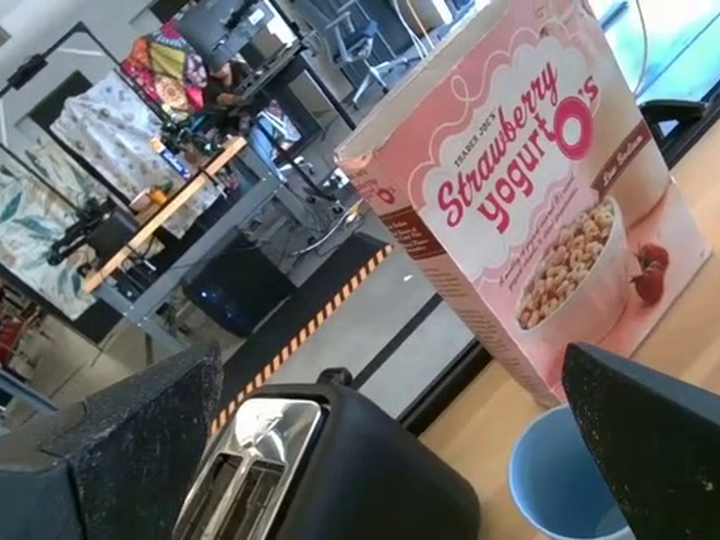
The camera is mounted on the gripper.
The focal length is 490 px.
Tell me the distance between the point at column 147, row 485 and the point at column 17, row 77. [m] Round it.

3.7 m.

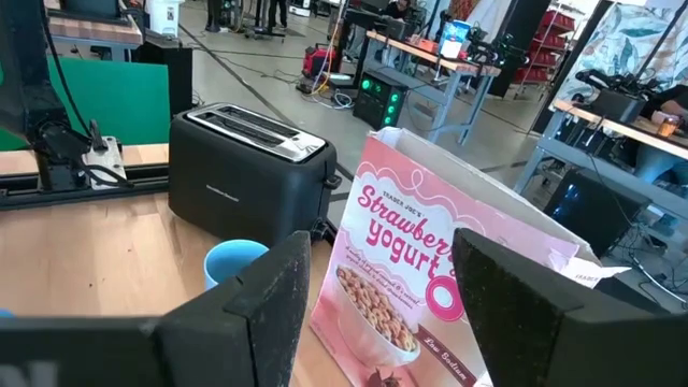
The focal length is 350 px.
Tell me the distance between the point at column 511, row 259 and the point at column 434, row 126. [m] Round it.

3.4 m.

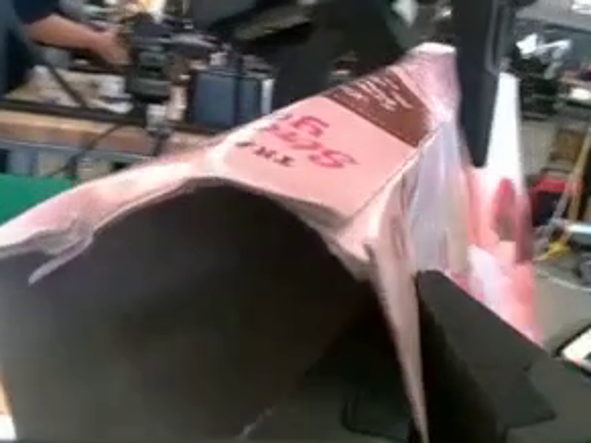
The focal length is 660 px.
Tell me the distance between the point at column 124, row 61 and the point at column 338, row 435. [m] Round it.

1.8 m.

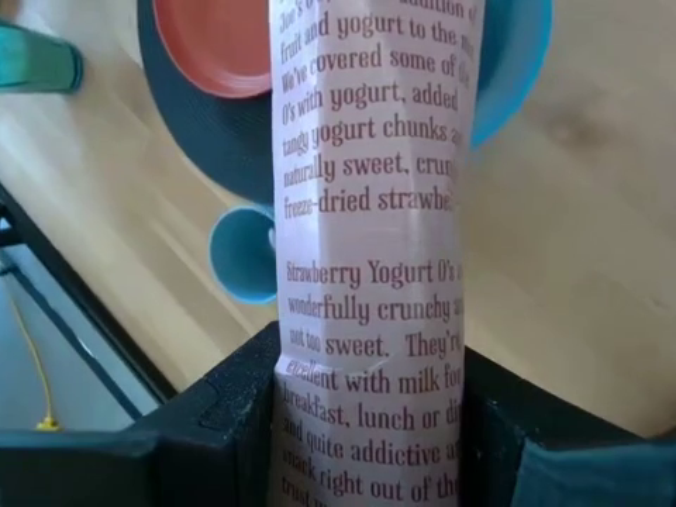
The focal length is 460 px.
Tell me the distance between the point at column 406, row 273 and the point at column 148, row 82. [m] Round it.

0.5 m.

